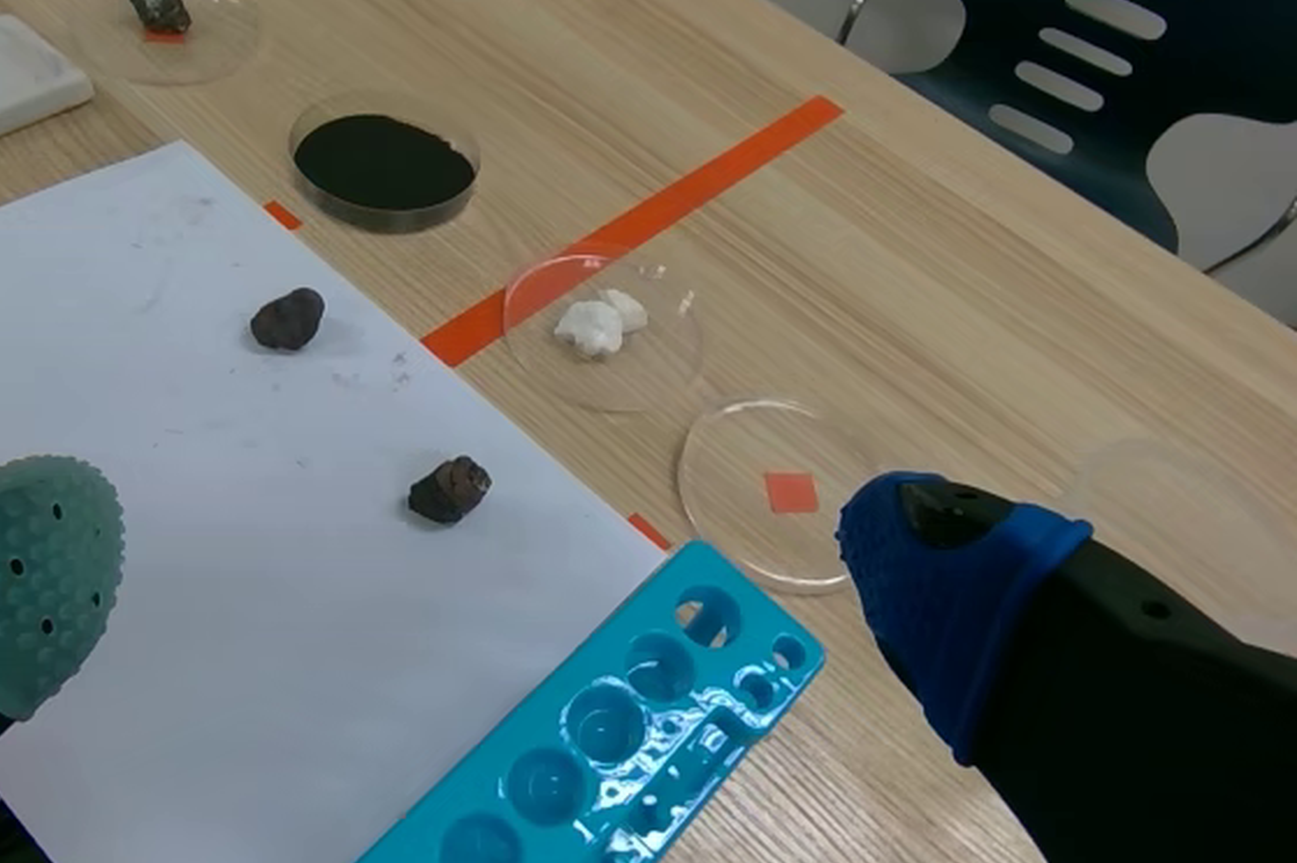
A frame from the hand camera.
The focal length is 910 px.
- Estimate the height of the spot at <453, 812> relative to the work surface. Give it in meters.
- about 0.073 m
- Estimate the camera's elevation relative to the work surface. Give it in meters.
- about 0.293 m
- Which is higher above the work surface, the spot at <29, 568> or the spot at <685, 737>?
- the spot at <29, 568>
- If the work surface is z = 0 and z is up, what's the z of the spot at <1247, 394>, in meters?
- about 0.000 m
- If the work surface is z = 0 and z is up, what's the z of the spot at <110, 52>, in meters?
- about 0.000 m
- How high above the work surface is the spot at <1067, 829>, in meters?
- about 0.218 m
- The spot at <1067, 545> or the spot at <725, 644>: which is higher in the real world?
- the spot at <1067, 545>
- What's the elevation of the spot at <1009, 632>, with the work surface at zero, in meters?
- about 0.222 m
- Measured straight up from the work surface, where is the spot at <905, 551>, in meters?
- about 0.213 m
